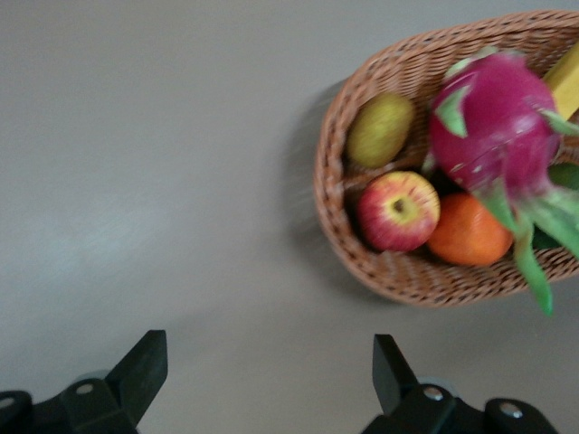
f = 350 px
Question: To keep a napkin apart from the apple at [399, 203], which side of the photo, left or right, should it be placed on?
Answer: left

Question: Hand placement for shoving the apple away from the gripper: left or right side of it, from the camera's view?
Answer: left

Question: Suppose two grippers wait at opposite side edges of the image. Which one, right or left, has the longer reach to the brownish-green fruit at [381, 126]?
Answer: left

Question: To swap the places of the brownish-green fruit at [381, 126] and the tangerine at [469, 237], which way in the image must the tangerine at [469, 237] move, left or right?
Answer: left

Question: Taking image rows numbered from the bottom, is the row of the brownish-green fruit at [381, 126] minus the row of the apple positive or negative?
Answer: positive

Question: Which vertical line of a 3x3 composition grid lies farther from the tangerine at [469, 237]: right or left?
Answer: left

